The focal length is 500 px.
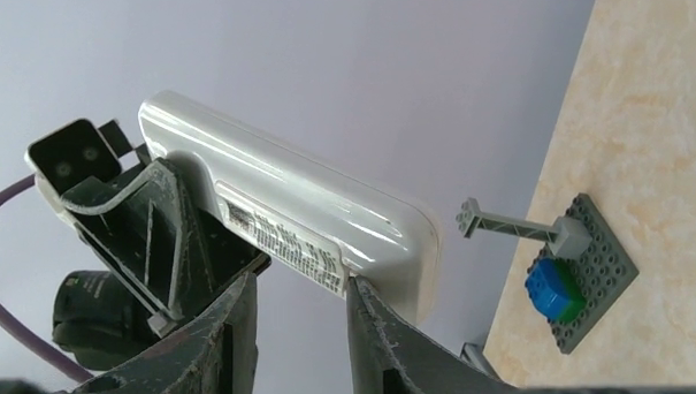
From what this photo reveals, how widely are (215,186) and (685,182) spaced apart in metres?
0.436

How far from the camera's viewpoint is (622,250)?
500mm

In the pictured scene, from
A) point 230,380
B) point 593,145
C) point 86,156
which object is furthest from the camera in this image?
point 593,145

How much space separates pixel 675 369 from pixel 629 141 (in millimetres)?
231

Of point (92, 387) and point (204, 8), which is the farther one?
point (204, 8)

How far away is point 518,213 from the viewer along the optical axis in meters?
0.747

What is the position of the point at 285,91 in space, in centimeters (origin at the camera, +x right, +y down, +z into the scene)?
(-8.6, -14.3, 68.0)

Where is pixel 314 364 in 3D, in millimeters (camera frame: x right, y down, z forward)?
(-53, 262, 767)

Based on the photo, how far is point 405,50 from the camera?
684 millimetres

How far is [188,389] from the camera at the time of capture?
0.224ft

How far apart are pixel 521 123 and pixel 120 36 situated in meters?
0.560

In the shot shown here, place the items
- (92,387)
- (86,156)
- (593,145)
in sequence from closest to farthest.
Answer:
(92,387) → (86,156) → (593,145)

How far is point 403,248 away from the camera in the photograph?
0.438 ft

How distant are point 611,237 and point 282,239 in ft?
1.495

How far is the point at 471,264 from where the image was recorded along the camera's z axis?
76.0 centimetres

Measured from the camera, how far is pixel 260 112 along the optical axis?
68.3 cm

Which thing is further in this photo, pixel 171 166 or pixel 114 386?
pixel 171 166

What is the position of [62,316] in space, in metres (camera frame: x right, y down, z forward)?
(-0.183, 0.076, 0.304)

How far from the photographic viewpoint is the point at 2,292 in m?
0.701

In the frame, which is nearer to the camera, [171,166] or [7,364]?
[171,166]

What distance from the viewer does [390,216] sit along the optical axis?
0.441 feet

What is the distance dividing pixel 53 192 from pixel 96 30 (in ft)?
1.484

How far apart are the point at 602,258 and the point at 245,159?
1.530 feet
